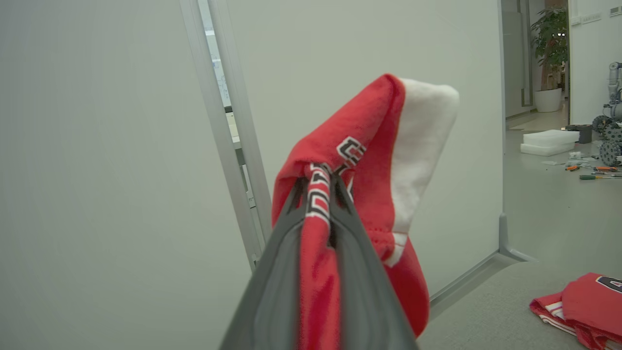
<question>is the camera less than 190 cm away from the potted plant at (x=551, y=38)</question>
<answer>No.</answer>
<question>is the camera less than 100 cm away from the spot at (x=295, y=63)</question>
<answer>Yes.</answer>
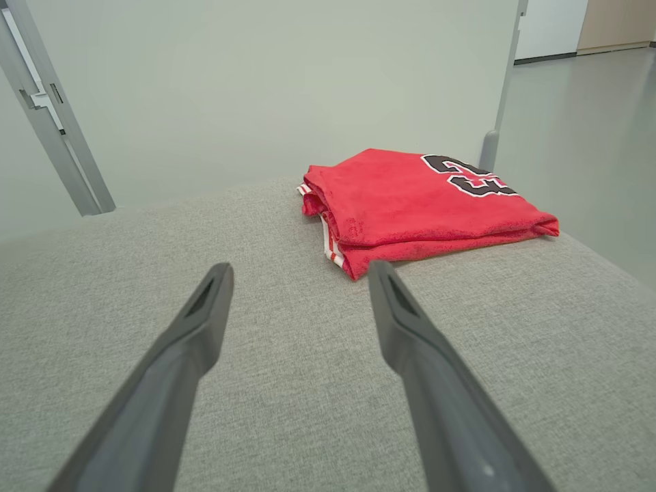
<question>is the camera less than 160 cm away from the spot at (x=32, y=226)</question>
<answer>Yes.</answer>
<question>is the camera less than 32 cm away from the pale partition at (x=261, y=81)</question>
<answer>No.</answer>
